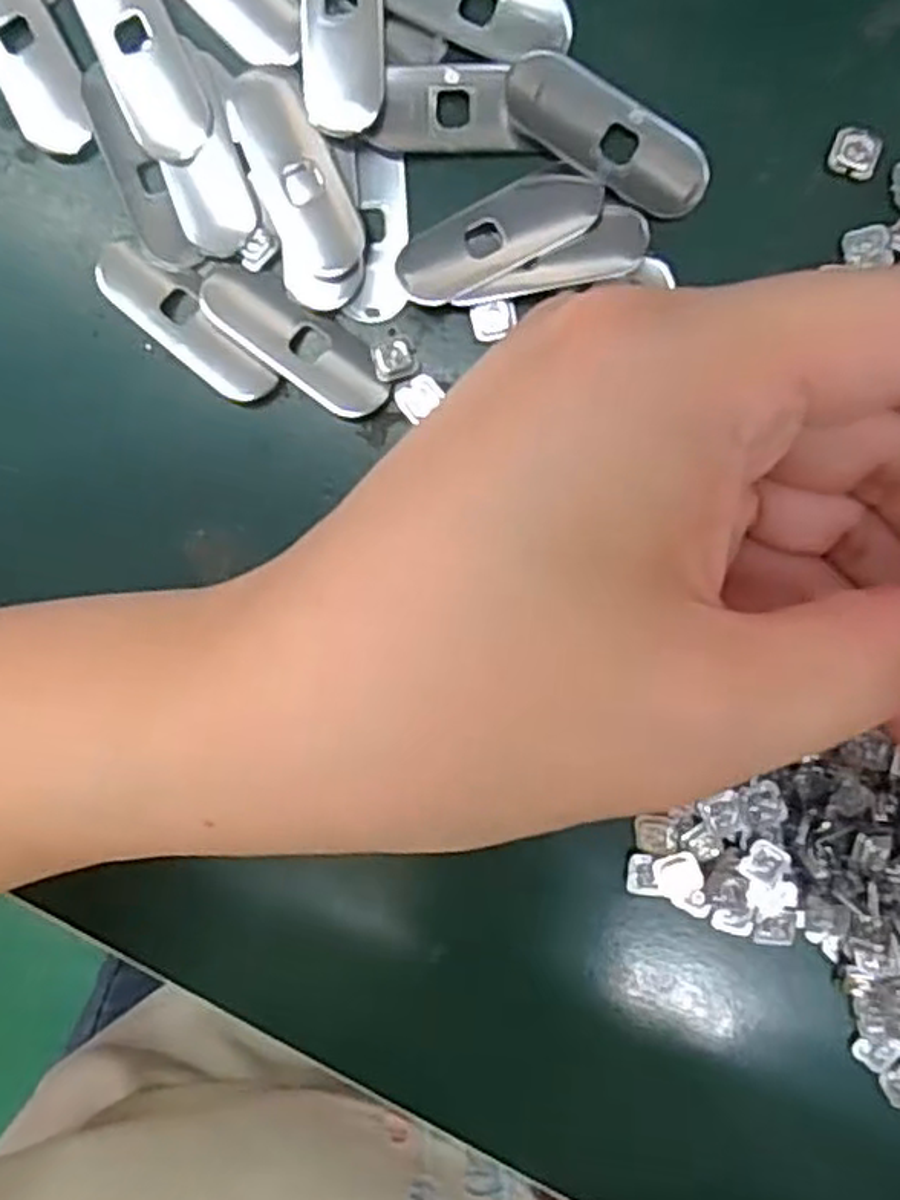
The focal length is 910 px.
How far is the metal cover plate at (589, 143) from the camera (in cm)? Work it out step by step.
Endpoints: (508, 71), (703, 196)
True span ≈ 5.3 cm
Apparent span = √((703 - 508)² + (196 - 71)²) = 232 px
Depth = focal length · true span / apparent span = 910 · 5.3 / 232 = 20.8 cm
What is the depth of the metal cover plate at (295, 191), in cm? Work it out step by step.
Endpoints: (258, 70), (343, 306)
True span ≈ 5.9 cm
Apparent span = √((343 - 258)² + (306 - 70)²) = 251 px
Depth = focal length · true span / apparent span = 910 · 5.9 / 251 = 21.4 cm
